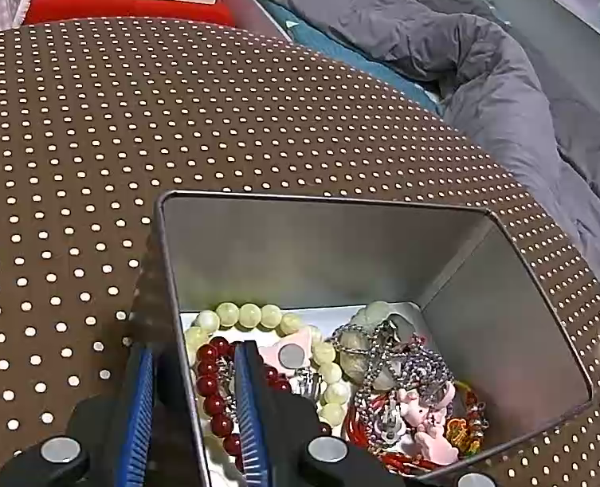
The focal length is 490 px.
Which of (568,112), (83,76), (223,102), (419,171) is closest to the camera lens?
(83,76)

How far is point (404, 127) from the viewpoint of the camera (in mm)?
375

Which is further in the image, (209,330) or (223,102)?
(223,102)

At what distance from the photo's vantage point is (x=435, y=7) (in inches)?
56.83

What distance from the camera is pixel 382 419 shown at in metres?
0.183

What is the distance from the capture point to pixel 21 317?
0.159m

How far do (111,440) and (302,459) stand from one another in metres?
0.034

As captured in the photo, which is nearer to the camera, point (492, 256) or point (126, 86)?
point (492, 256)

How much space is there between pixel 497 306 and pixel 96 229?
0.573 ft

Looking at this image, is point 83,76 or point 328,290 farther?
point 83,76

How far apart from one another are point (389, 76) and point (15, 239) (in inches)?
45.30

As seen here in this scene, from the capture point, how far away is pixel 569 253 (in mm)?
355

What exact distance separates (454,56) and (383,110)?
901 millimetres

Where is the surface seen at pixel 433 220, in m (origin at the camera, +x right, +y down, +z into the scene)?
(0.054, -0.009, 0.191)

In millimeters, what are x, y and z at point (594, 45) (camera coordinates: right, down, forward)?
(1156, -710, 1510)

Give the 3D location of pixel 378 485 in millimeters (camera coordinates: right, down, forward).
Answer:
(14, 38, 72)

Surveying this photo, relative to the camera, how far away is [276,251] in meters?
0.173

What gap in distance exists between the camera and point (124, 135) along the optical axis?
0.250 meters

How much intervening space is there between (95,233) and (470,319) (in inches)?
6.64

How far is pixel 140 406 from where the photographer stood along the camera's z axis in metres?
0.091

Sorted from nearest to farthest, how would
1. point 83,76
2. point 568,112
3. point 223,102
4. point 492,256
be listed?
point 492,256, point 83,76, point 223,102, point 568,112

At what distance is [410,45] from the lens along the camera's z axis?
1.194m

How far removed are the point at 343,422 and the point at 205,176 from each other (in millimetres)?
141
